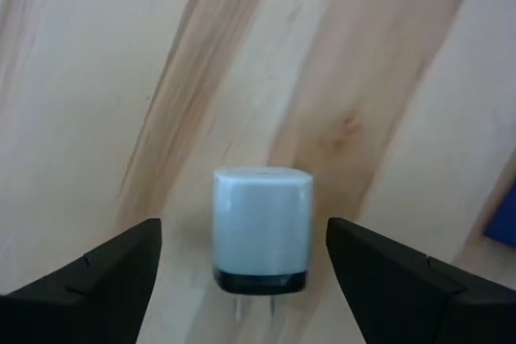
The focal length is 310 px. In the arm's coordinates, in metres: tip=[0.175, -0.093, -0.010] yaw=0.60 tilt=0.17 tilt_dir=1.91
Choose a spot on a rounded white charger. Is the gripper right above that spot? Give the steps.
Rounded white charger: pixel (261, 229)
Going straight down, the gripper lands at: (247, 228)
Error right in the picture ≈ 0.001 m
Error up in the picture ≈ 0.008 m
Picture right, in the arm's axes = (cos(yaw), sin(yaw)) = (cos(0.60), sin(0.60)) = (0.825, 0.565)
Picture up, in the arm's axes = (-sin(yaw), cos(yaw)) = (-0.565, 0.825)
Move = error right × picture right + error up × picture up = 0.001 × (0.825, 0.565) + 0.008 × (-0.565, 0.825) = (-0.004, 0.007) m
Target = tip + move = (0.175, -0.093) + (-0.004, 0.007) = (0.171, -0.086) m
Distance to move = √((-0.004)² + 0.007²) = 0.008 m
Lined up (within 0.02 m)? 0.008 < 0.02, so yes
